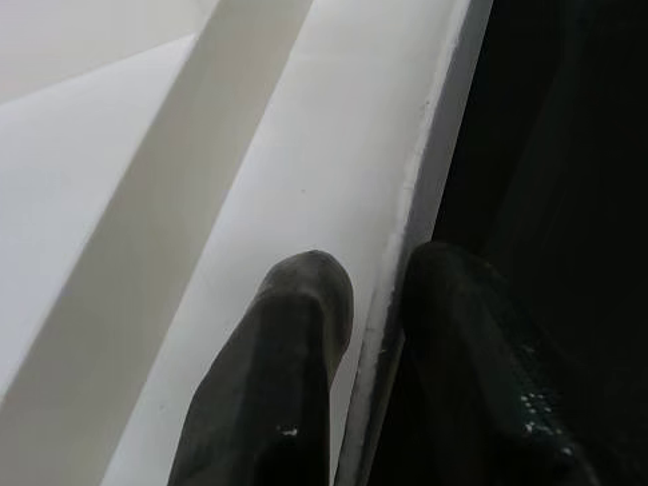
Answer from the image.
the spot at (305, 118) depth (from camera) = 182 mm
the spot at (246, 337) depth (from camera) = 69 mm
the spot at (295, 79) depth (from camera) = 190 mm
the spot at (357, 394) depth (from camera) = 77 mm
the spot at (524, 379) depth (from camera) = 61 mm
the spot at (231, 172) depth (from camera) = 174 mm
